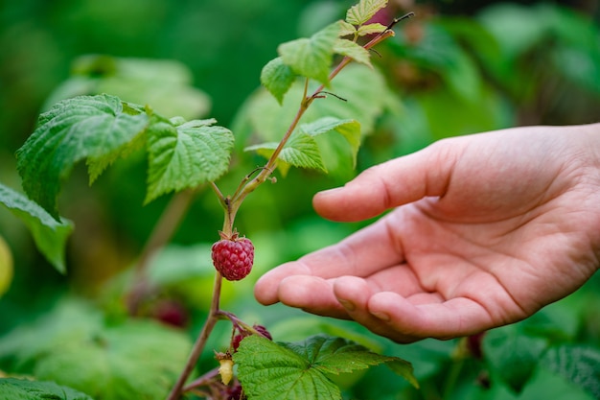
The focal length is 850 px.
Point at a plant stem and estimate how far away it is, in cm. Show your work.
Position in the image: (294, 124)
Edge pixels: (229, 216), (407, 14)
Size in pixels = sqrt((407 - 229)**2 + (216 - 14)**2) = 269 px
Actual size ~ 11.3 cm
Depth = focal length * actual size / size in pixels = 850 * 11.3 / 269 = 35.7 cm
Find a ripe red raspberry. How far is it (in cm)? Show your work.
Position in the image: (233, 257)
Edge pixels: (233, 279), (234, 233)
Size in pixels = sqrt((234 - 233)**2 + (279 - 233)**2) = 46 px
Actual size ~ 1.9 cm
Depth = focal length * actual size / size in pixels = 850 * 1.9 / 46 = 35.1 cm
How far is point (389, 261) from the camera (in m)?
0.446
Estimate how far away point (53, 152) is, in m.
0.322
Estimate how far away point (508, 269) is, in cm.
40.7
